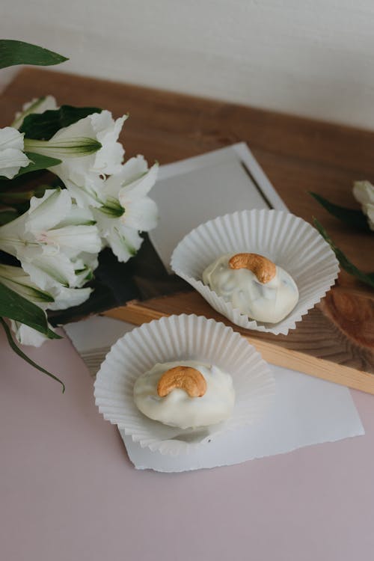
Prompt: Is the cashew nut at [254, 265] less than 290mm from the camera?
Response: no

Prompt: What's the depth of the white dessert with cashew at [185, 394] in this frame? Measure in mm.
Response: Roughly 527mm from the viewpoint.

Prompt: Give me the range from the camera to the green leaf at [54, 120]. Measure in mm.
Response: Estimated at 595mm.

